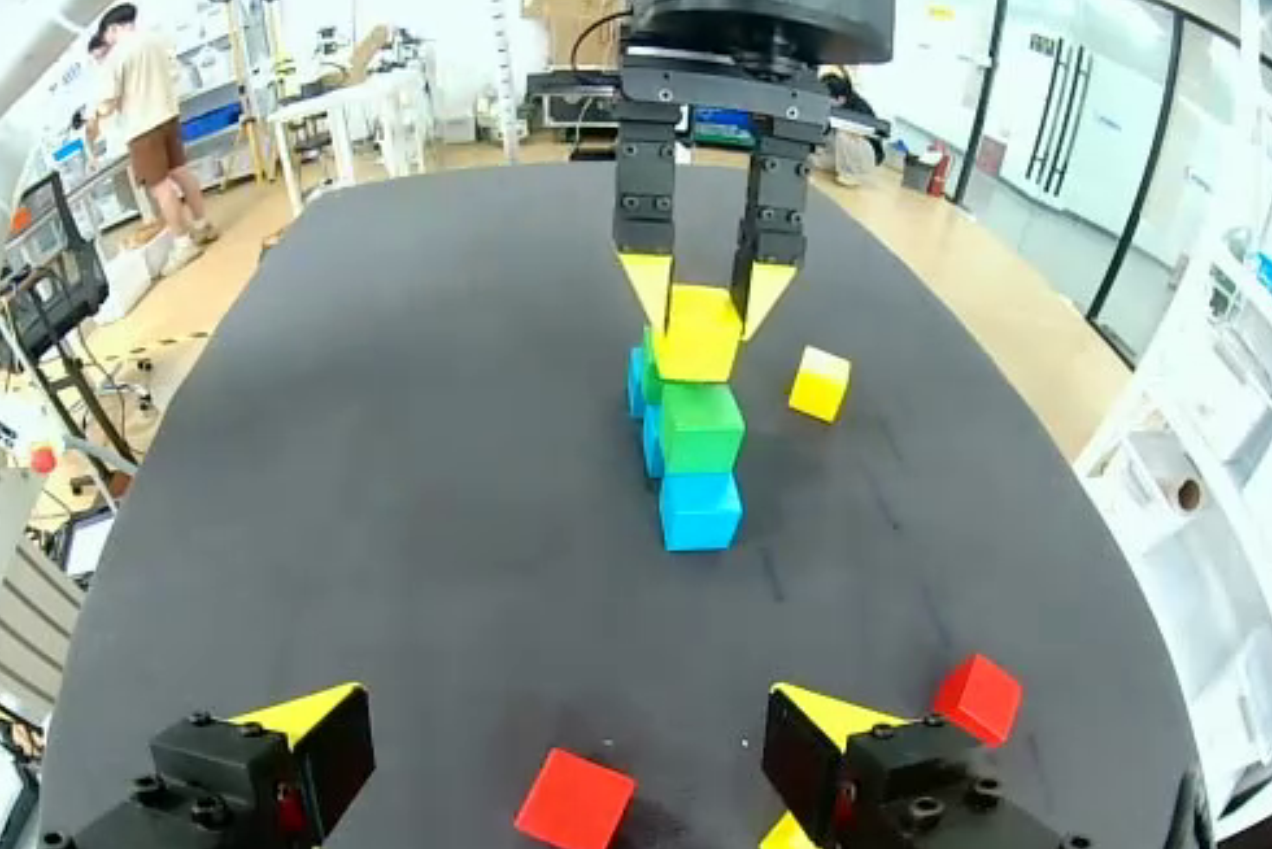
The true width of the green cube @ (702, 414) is 3cm.
